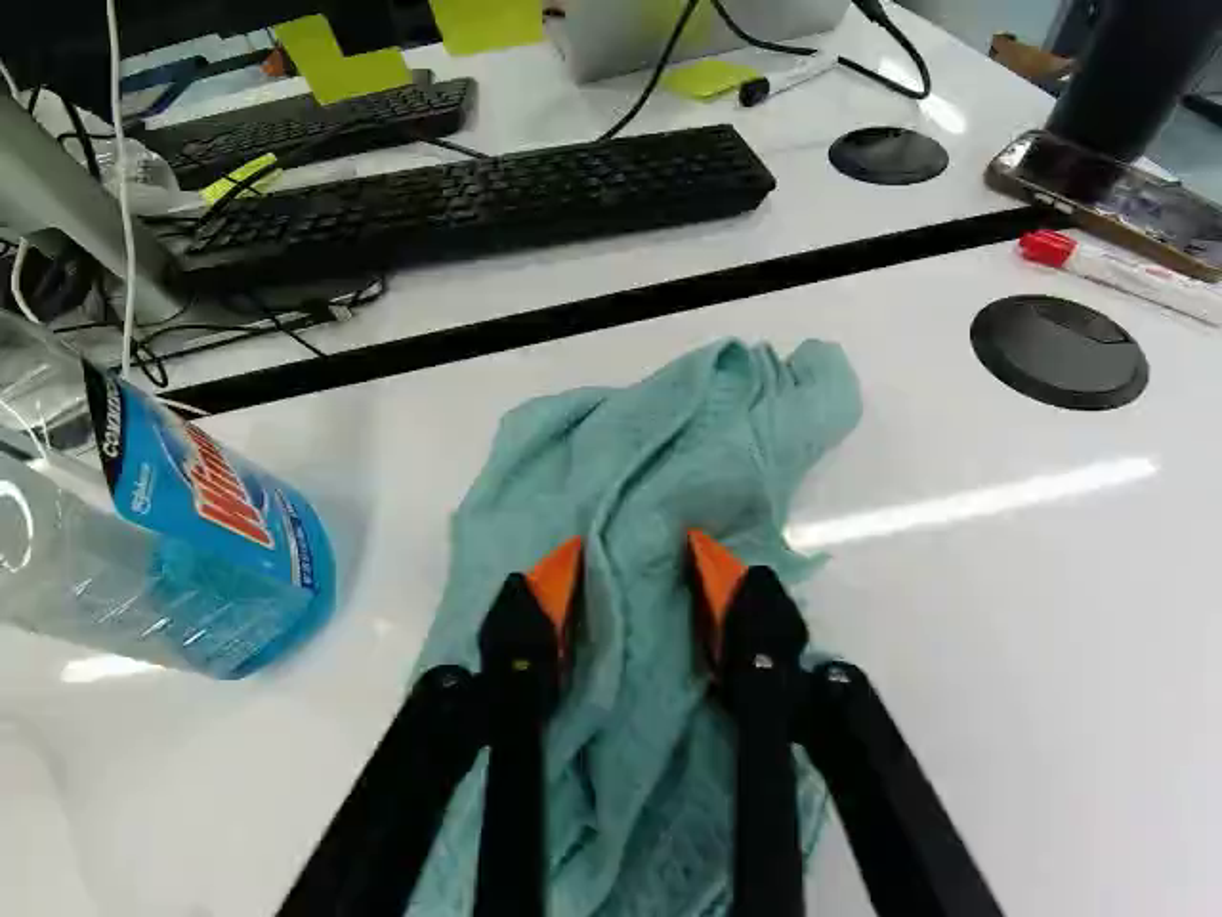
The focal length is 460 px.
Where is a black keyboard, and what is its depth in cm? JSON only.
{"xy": [480, 213], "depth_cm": 32.6}
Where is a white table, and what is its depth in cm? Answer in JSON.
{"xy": [1012, 669], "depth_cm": 17.6}
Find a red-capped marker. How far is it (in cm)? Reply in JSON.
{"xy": [1127, 277], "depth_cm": 26.5}
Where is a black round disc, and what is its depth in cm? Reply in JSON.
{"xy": [1060, 352], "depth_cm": 25.0}
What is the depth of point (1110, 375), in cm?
23.9
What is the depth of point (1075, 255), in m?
0.275
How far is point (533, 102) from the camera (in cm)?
47.6
